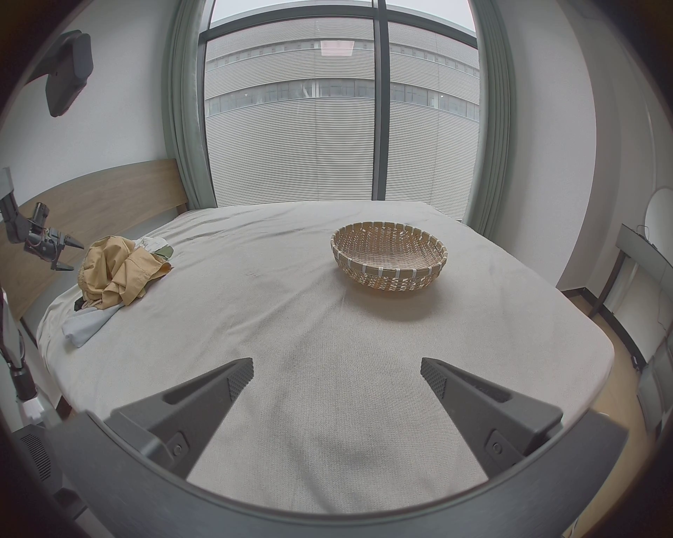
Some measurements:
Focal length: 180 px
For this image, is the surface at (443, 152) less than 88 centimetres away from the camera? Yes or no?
No
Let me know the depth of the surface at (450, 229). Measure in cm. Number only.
75.6
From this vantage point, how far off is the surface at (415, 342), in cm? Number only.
26.6
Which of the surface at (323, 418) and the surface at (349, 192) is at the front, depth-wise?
surface at (323, 418)
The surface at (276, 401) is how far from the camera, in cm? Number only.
19.0
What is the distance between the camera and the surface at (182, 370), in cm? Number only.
21.1
